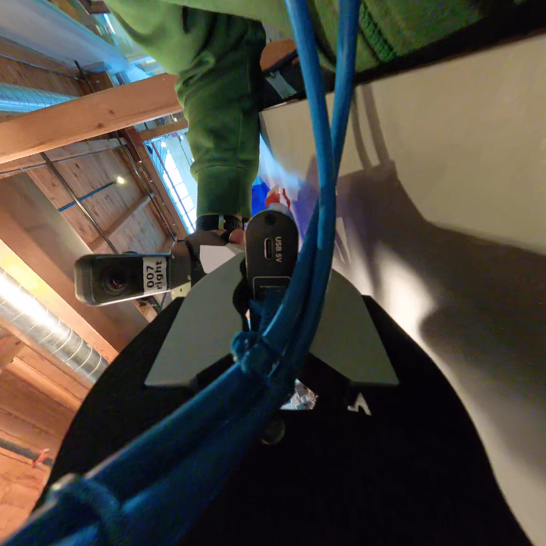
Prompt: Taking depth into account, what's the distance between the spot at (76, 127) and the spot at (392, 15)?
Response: 77.6 inches

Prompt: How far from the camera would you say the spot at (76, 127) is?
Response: 54.9 inches

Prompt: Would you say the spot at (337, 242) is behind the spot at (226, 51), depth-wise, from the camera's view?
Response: Nope

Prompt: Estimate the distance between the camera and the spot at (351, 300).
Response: 3.6 inches

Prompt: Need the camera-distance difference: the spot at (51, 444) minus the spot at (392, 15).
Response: 84.2 inches

